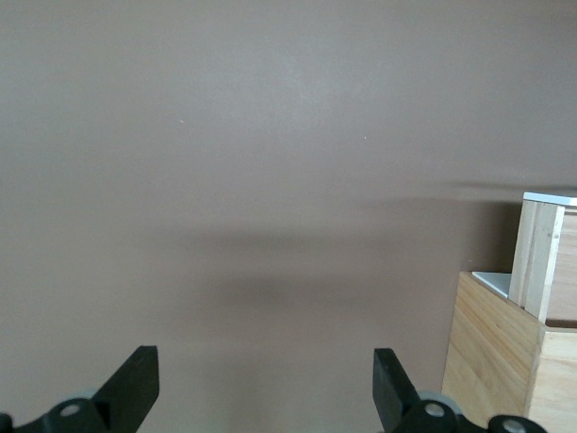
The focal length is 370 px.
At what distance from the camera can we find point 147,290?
0.59m

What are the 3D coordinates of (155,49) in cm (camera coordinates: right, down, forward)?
(-19.2, -24.0, 52.3)

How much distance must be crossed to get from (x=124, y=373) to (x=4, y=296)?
62.2cm

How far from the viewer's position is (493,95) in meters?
0.54

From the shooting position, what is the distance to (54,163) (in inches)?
21.74

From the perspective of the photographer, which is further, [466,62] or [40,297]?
[40,297]

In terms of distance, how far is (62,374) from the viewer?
0.62m

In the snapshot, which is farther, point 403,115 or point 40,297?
point 40,297

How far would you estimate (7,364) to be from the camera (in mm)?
613

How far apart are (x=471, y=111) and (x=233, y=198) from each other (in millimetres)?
382

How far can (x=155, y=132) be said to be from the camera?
0.54m

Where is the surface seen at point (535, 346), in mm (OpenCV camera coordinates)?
(276, 146, 403)

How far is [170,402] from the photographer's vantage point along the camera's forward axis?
0.63 meters

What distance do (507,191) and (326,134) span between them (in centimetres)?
29.6

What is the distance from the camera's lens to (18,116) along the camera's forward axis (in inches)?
21.23

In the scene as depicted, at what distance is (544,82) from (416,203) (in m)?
0.26

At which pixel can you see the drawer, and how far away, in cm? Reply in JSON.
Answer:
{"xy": [542, 260], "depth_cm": 41.9}
